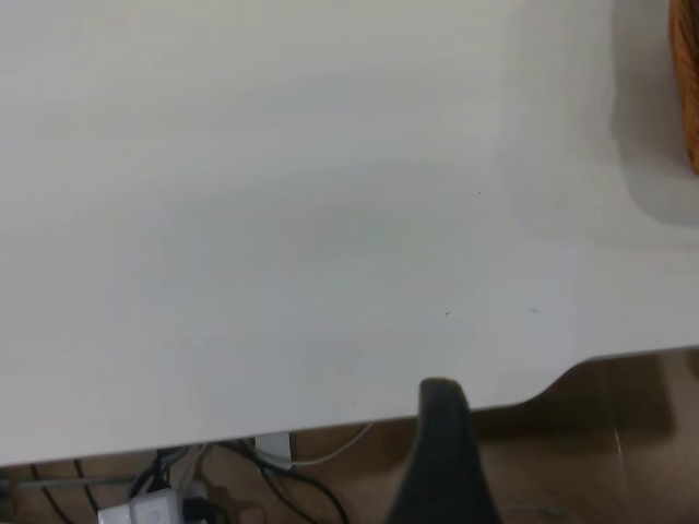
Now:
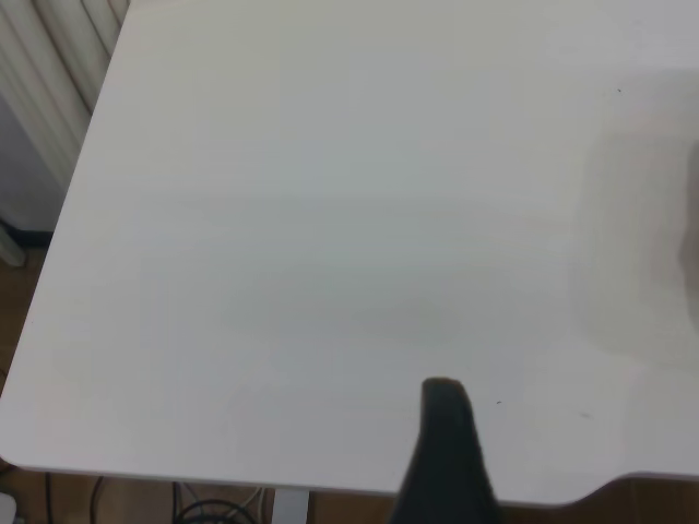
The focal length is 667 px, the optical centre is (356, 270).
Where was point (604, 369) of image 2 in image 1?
[548, 258]
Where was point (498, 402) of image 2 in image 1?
[447, 312]
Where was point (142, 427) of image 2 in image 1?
[86, 409]
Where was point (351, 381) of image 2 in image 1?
[295, 320]
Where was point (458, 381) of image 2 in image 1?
[404, 299]
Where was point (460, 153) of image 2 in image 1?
[368, 48]
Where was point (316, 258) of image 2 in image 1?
[234, 194]
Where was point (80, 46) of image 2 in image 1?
out of view
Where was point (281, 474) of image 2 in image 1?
[241, 428]
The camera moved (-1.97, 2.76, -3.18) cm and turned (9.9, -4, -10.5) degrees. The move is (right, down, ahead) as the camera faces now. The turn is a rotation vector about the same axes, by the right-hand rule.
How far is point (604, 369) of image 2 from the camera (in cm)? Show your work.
Match in image 1: (548, 258)
Lens distortion: small
With the camera's turn undone = (548, 258) rotated by (-9.9, 4, 10.5) degrees = (591, 416)
Shift in y = 416 - 369 = 47 px
Pixels from centre = 416 - 270 = 146 px
Depth = (focal length * move down - pixels from centre * move ahead) / shift = (667 * 2.76 - 146 * (-3.18)) / 47 = (1840.92 - (-464.28)) / 47 = 2305.2 / 47 = 49.0 cm
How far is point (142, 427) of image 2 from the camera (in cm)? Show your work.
Match in image 1: (86, 409)
Lens distortion: small
With the camera's turn undone = (86, 409) rotated by (-9.9, 4, 10.5) degrees = (96, 479)
Shift in y = 479 - 427 = 52 px
Pixels from centre = 479 - 270 = 209 px
Depth = (focal length * move down - pixels from centre * move ahead) / shift = (667 * 2.76 - 209 * (-3.18)) / 52 = (1840.92 - (-664.62)) / 52 = 2505.54 / 52 = 48.2 cm
